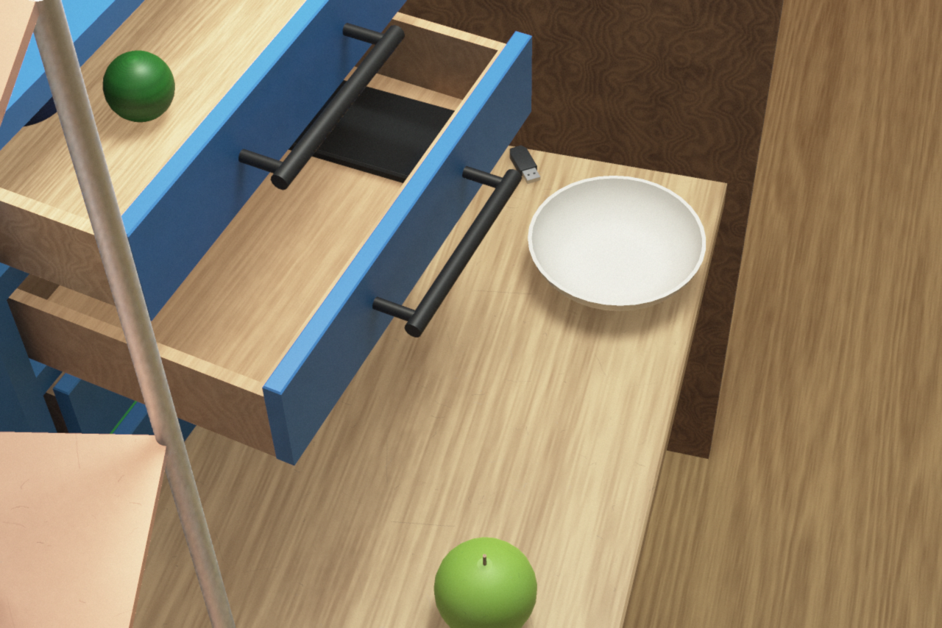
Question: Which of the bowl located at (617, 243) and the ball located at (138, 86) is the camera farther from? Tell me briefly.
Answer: I'd go with the bowl.

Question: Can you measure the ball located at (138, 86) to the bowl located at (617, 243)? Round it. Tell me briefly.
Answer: Estimated: 0.5 m.

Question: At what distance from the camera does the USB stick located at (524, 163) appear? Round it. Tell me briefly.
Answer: Close to 1.3 m.

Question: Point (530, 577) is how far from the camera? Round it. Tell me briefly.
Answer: That's 1.0 m.

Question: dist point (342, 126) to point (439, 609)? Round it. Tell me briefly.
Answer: Just about 0.3 m.

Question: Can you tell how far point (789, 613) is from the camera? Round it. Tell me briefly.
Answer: Looks like 1.9 m.

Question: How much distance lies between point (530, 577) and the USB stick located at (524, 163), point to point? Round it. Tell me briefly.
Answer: Close to 0.4 m.

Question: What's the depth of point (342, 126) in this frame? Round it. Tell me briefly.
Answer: Maybe 1.1 m.

